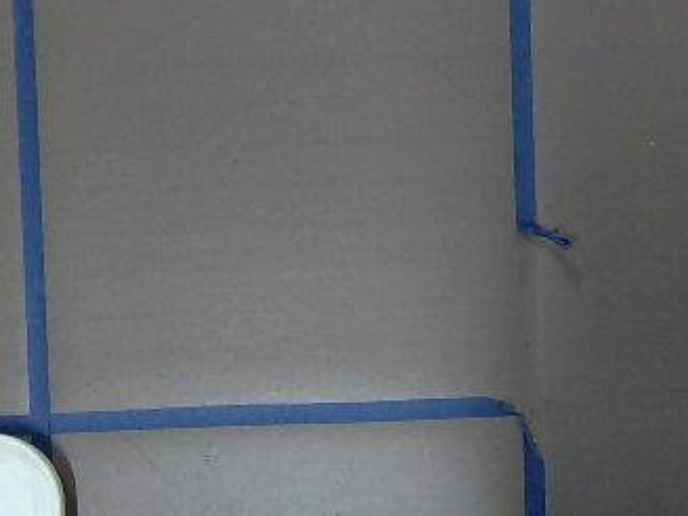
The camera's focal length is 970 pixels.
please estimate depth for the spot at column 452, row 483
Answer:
Estimated at 46.4 cm.
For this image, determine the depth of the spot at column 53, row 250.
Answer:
49.8 cm or so.
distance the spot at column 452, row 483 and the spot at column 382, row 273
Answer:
Straight line: 10.8 cm.
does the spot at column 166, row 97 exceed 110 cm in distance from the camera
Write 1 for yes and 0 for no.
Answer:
0
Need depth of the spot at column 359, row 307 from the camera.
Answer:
About 47.5 cm.
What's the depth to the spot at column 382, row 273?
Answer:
Looks like 47.4 cm.
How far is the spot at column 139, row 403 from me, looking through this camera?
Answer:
Estimated at 48.9 cm.
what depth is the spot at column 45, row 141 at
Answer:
The spot at column 45, row 141 sits about 50.0 cm away.
